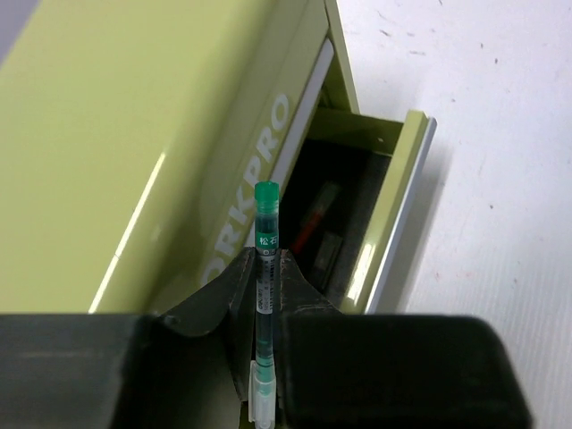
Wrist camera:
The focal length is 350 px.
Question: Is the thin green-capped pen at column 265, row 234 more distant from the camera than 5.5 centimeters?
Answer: Yes.

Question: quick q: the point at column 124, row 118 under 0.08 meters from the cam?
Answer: No.

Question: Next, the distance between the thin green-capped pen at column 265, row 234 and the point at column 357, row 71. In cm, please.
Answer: 28.2

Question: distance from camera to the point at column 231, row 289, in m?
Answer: 0.098

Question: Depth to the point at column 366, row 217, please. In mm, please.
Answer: 278

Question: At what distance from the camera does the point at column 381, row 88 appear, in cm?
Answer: 34.2

